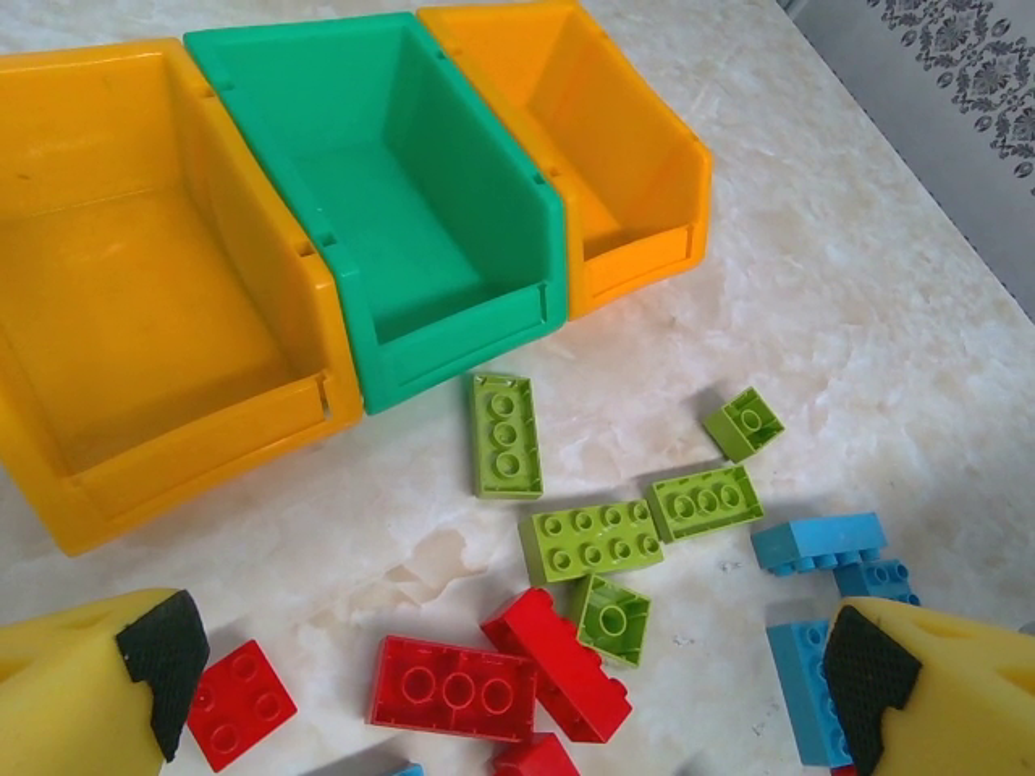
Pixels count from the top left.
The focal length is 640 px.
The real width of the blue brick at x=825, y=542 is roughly 1.1 inches.
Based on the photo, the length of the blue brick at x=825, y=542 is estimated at 2.8 inches.
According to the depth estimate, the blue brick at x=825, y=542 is 13.0 inches from the camera.
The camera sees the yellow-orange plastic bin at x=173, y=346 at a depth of 11.4 inches.
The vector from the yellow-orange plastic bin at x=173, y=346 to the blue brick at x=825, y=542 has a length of 13.3 inches.
